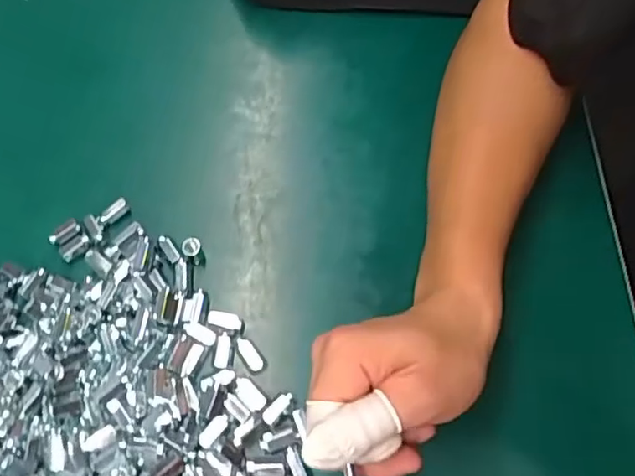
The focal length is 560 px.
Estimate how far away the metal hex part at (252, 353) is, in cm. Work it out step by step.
Edge pixels: (238, 338), (261, 372)
Physical span ≈ 2.5 cm
Span in the image = √((261 − 238)² + (372 − 338)²) = 41 px
Depth = focal length × physical span / span in the image = 560 × 2.5 / 41 = 34.1 cm
